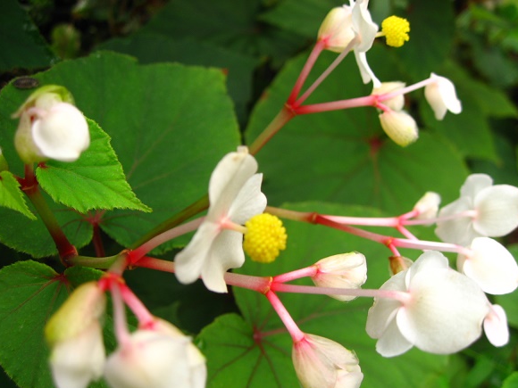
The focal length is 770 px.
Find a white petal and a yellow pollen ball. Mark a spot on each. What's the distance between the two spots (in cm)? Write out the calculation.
White petal: pixel (442, 311), depth: about 11.7 cm
Yellow pollen ball: pixel (264, 237), depth: about 12.2 cm
Offset across the image: about 2.9 cm
Depth offset = 12.2 - 11.7 = 0.5 cm
Straight-line distance = sqrt(offset across the image^2 + depth offset^2) = sqrt(2.9^2 + 0.5^2) = 2.9 cm
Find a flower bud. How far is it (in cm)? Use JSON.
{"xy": [77, 340], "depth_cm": 10.1}
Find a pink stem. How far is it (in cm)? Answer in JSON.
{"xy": [306, 70], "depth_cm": 15.2}
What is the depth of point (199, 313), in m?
0.202
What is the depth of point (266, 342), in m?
0.180
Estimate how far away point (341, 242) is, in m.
0.193
